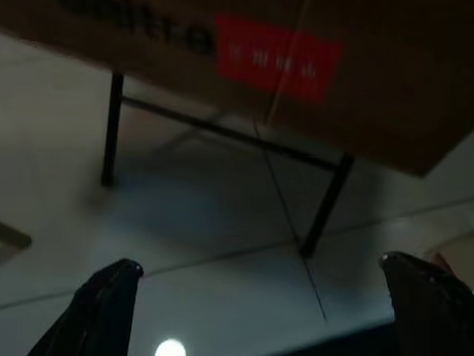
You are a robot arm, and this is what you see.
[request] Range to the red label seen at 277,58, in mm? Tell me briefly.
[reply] Close to 349 mm.
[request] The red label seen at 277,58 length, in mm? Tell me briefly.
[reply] 102 mm or so.
